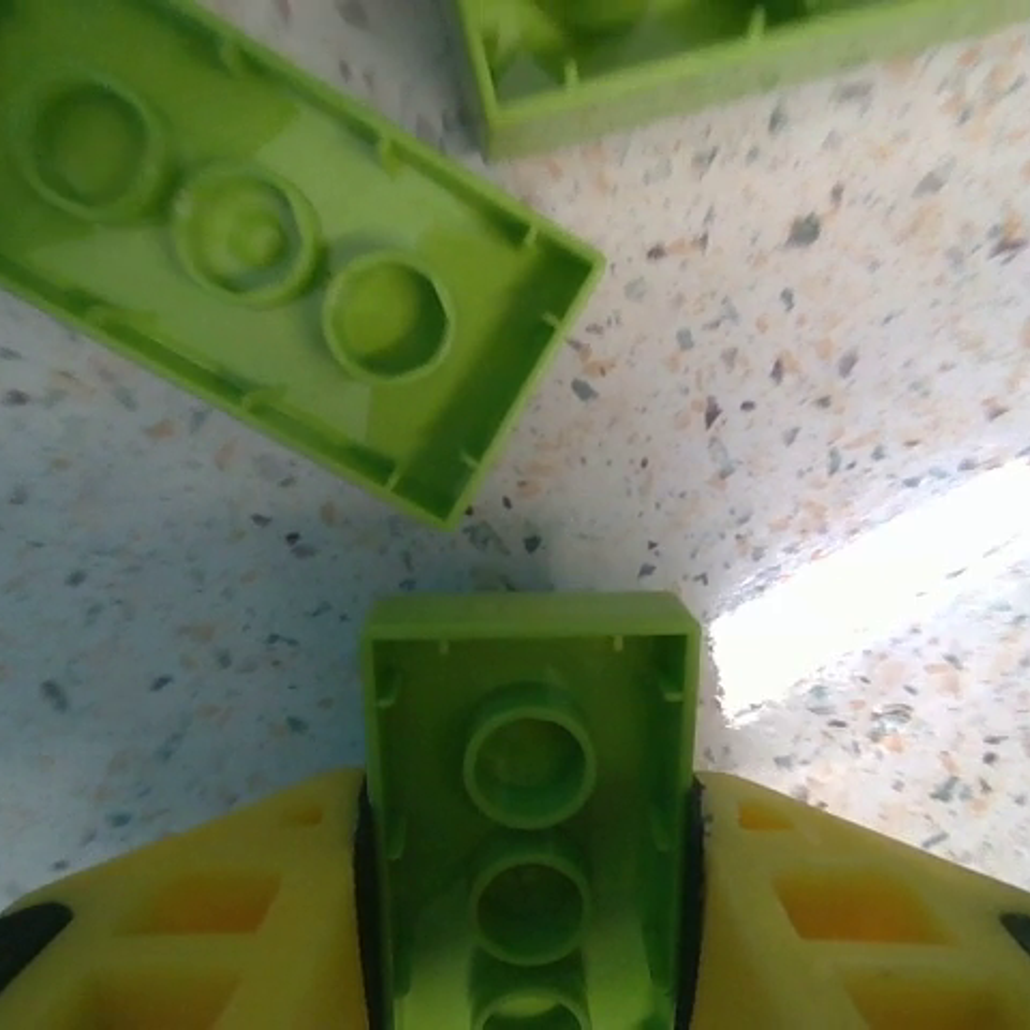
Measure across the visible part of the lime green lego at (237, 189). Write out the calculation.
Actual size ≈ 3.1 cm
Endpoints: (142, 361), (303, 73)
Size in the image = √((303 - 142)² + (361 - 73)²) = 330 px
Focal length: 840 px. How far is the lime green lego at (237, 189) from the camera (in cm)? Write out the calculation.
Depth = focal length · actual size / size in the image = 840 · 3.1 / 330 = 7.9 cm
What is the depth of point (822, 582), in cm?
10.4
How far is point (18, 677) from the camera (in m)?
0.100
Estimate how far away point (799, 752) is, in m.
0.108
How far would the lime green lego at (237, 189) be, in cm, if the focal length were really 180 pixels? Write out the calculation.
Depth = focal length · actual size / size in the image = 180 · 3.1 / 330 = 1.7 cm
